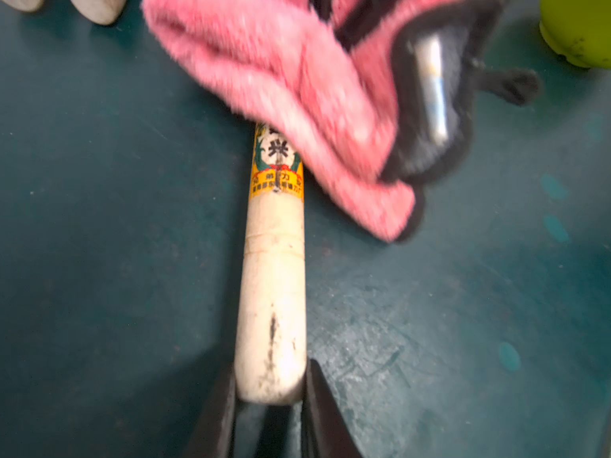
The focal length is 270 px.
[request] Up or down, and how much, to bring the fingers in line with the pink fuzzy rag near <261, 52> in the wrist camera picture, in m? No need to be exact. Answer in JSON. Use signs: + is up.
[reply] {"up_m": 0.10}
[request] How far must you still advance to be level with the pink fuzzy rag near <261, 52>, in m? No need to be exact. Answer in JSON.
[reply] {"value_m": 0.05}
